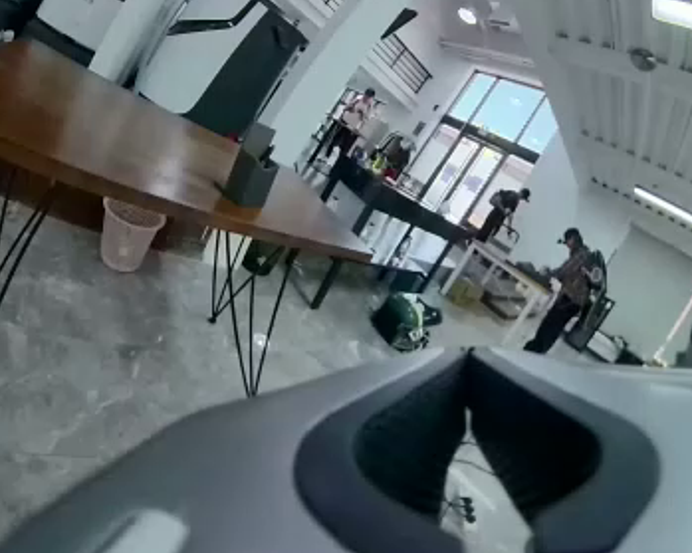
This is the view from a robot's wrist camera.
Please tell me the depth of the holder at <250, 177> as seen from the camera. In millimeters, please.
620 millimeters

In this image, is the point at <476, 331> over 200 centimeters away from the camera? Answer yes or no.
yes

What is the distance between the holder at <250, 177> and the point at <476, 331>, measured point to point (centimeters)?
263.0 centimeters

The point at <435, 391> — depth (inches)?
3.6 inches

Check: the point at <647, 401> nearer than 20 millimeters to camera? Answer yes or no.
no

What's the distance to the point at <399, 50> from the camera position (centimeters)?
454.9 centimeters

